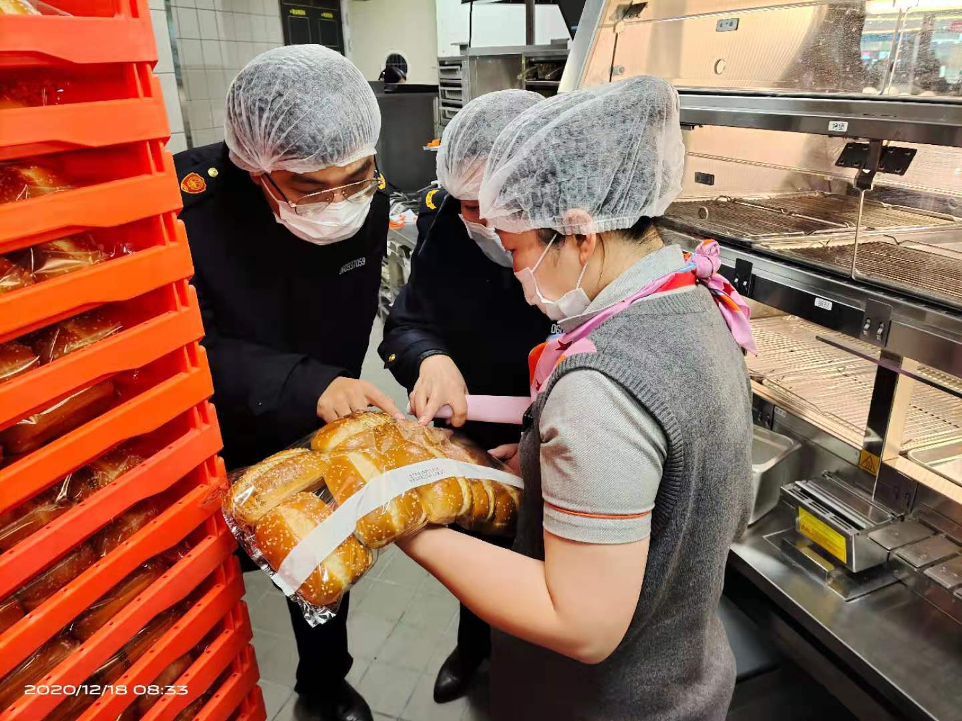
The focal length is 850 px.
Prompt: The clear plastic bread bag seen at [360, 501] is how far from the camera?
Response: approximately 955 mm

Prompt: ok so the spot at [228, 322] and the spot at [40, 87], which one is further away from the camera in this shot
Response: the spot at [228, 322]

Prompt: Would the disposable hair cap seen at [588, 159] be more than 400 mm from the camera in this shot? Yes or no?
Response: yes

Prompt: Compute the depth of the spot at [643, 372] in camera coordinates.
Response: approximately 842 mm

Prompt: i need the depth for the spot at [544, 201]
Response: approximately 951 mm

